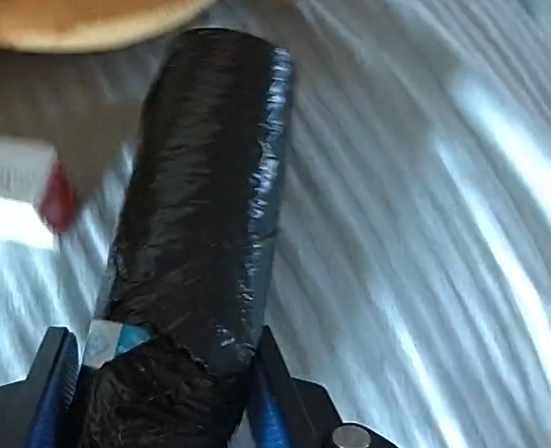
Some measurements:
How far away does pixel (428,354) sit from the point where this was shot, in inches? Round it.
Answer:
around 5 in
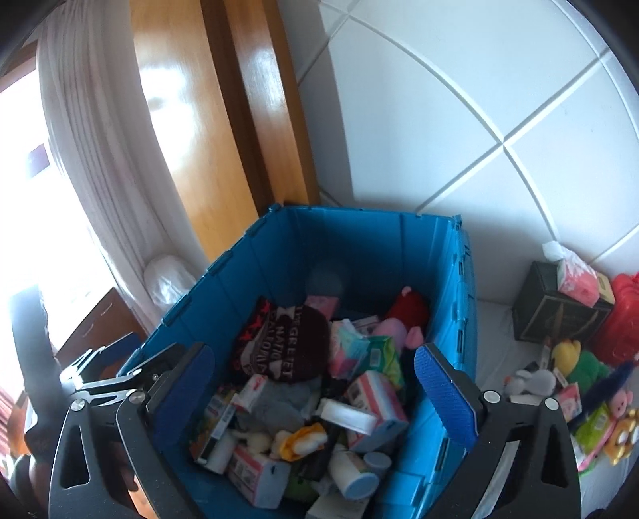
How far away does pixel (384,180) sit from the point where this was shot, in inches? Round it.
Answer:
around 21 in
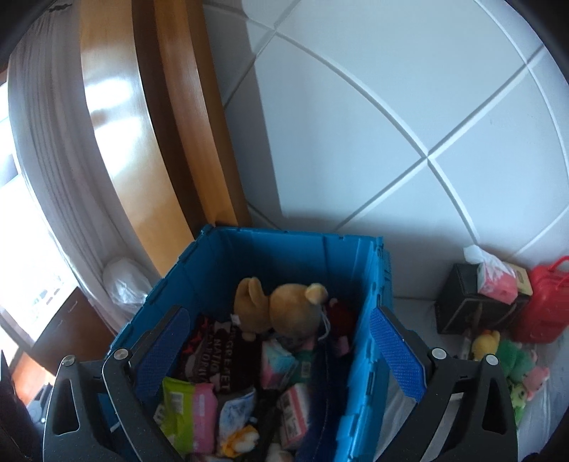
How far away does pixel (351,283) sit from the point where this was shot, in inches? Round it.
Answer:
around 19 in
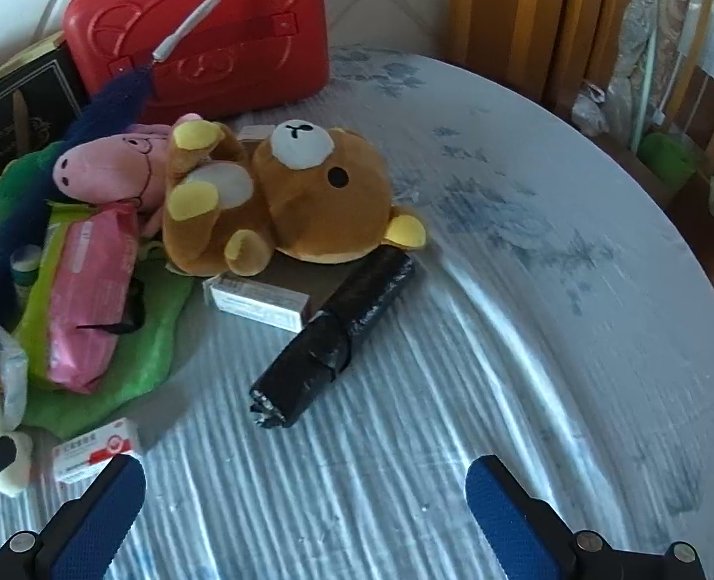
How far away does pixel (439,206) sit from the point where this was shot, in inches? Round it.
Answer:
around 14 in
